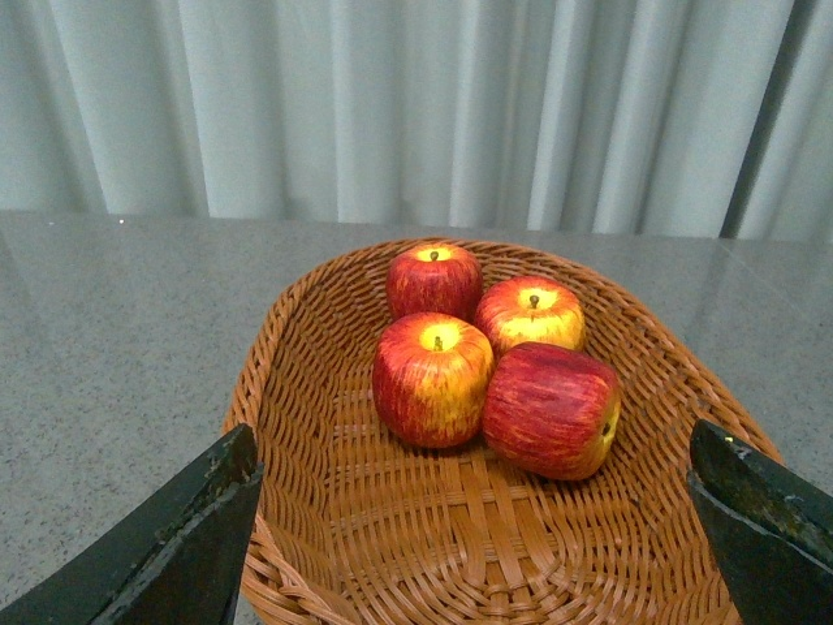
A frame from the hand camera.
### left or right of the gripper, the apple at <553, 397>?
right

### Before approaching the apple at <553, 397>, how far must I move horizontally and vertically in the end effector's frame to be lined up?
right by 56 mm / down by 84 mm

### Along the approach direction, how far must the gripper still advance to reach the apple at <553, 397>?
115 mm

